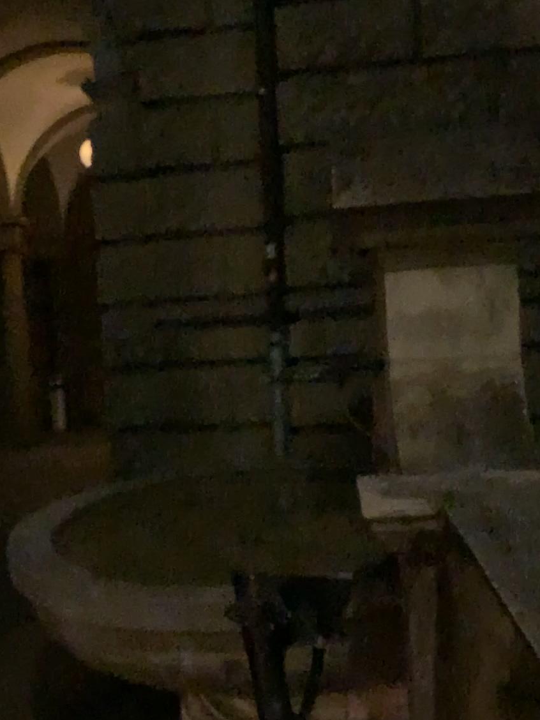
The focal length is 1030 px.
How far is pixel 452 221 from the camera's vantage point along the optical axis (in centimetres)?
324

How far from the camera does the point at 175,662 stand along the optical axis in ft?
8.95

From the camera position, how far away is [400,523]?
8.32 feet

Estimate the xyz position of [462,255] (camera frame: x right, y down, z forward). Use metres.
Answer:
(0.60, -0.32, 3.27)

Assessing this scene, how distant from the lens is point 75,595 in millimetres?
3012

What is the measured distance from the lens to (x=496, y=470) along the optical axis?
8.80 ft

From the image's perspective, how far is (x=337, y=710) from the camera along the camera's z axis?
3.25 meters

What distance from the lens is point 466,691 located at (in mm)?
2455

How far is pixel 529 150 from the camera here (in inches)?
133

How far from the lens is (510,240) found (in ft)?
10.6

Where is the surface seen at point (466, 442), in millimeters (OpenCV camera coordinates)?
(597, 251, 3156)
